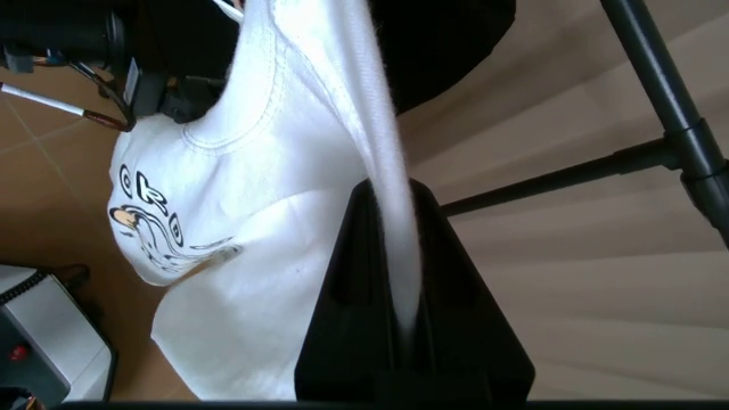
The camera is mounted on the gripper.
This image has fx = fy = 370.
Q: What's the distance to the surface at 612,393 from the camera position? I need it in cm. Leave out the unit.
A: 102.4
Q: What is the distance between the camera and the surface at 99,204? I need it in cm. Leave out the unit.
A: 101.8
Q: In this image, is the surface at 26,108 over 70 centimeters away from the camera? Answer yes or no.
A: Yes
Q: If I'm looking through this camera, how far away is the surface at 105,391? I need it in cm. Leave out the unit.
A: 80.7
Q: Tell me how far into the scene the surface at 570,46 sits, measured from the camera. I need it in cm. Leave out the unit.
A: 62.1
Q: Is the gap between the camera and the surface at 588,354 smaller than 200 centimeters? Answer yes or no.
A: Yes
